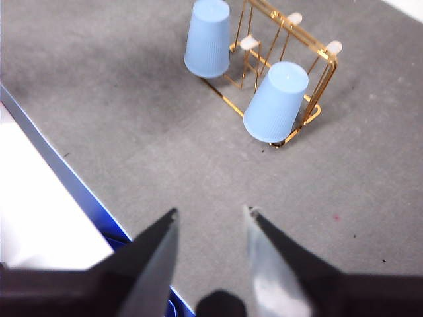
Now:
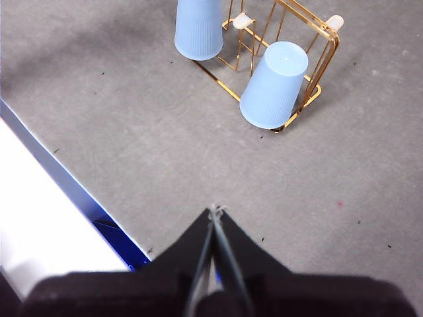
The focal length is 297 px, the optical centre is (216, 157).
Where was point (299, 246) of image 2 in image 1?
hidden
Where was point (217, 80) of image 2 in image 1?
[222, 96]
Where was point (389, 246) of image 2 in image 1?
[384, 261]
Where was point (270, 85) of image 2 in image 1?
[272, 100]
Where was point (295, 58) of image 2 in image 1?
[297, 77]
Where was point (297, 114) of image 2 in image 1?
[297, 131]
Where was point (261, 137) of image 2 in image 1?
[262, 150]
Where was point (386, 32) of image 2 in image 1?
[383, 59]
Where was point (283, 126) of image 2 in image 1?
[284, 141]
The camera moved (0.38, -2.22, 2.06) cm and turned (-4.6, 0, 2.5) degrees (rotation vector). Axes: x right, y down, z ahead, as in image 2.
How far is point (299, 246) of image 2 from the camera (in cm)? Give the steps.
Same point in image 1: hidden, so can't triangulate
Depth by eye ≈ 43.3 cm
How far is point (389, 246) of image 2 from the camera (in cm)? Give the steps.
Same point in image 1: (384, 261)
Lens distortion: small
Without the rotation = (384, 261) rotated by (4.6, 0, -2.5) degrees = (384, 228)
Disparity in y = 228 - 246 = -18 px
Pixels from centre = 228 - 157 = 71 px
Depth = (focal length * move down - pixels from centre * move ahead) / disparity = (297 * (-2.22) - 71 * 2.06) / (-18) = (-659.34 - 146.26) / (-18) = -805.6 / (-18) = 44.8 cm
